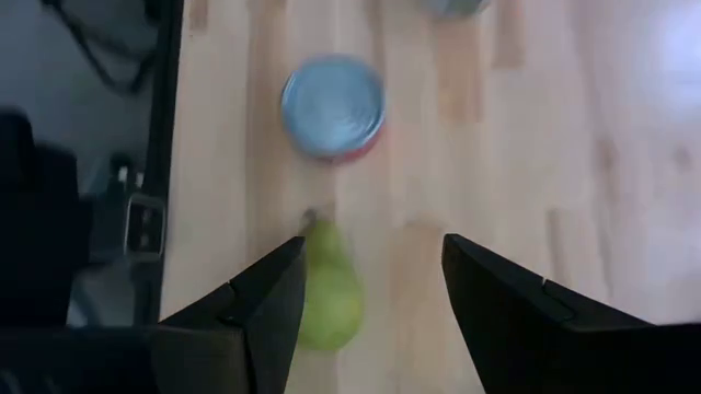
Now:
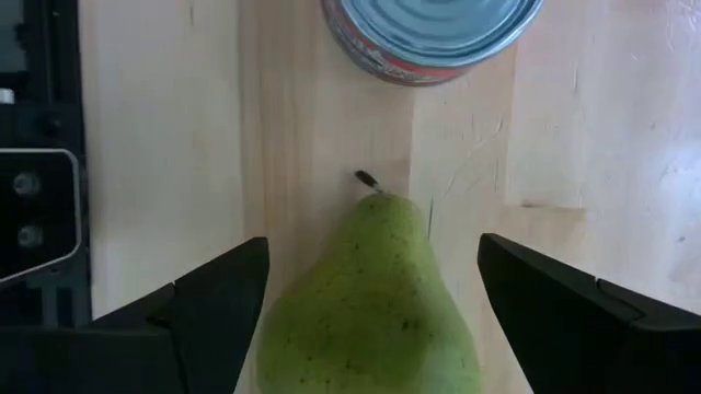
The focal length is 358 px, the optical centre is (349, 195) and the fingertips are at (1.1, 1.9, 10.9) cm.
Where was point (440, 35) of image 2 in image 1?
[343, 139]
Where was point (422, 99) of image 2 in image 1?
[343, 171]
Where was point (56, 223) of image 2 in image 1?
[154, 233]
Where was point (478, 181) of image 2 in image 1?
[377, 211]
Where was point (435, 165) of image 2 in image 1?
[351, 204]
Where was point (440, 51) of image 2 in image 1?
[345, 145]
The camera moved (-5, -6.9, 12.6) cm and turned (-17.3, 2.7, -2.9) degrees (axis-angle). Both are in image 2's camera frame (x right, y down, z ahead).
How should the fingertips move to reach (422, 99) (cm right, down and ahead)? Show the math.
Match in image 1: (343, 171)
Lens distortion: small
Corrected for the turn = (343, 171) rotated by (17.3, -2.7, 2.9) degrees = (329, 56)
Disparity in x = 329 − 422 = -93 px
Pixels from centre = 329 − 349 = -20 px
Depth = (focal length × move right − pixels from centre × move ahead) / disparity = (358 × (-5) − (-20) × 12.6) / (-93) = (-1790 − (-252)) / (-93) = -1538 / (-93) = 16.5 cm
Right of the camera = (x − centre x) × depth / focal length = (422 − 349) × 16.5 / 358 = 3.4 cm
Down from the camera = (y − centre y) × depth / focal length = (99 − 195) × 16.5 / 358 = -4.4 cm
Offset = (right, down, depth) − fingertips = (3.4, -4.4, 16.5) − (1.1, 1.9, 10.9) = (2.3, -6.3, 5.6) cm
Would closing now pinch that exact spot? no
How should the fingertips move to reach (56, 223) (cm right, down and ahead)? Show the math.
Match in image 1: (154, 233)
Lens distortion: small
Corrected for the turn = (154, 233) rotated by (17.3, -2.7, 2.9) degrees = (129, 112)
Disparity in y = 112 − 223 = -111 px
Pixels from centre = 112 − 195 = -83 px
Depth = (focal length × move down − pixels from centre × move ahead) / disparity = (358 × (-6.9) − (-83) × 12.6) / (-111) = (-2470.2 − (-1045.8)) / (-111) = -1424.4 / (-111) = 12.8 cm
Right of the camera = (x − centre x) × depth / focal length = (56 − 349) × 12.8 / 358 = -10.5 cm
Down from the camera = (y − centre y) × depth / focal length = (223 − 195) × 12.8 / 358 = 1.0 cm
Offset = (right, down, depth) − fingertips = (-10.5, 1.0, 12.8) − (1.1, 1.9, 10.9) = (-11.6, -0.9, 1.9) cm
Would closing now pinch that exact spot? no
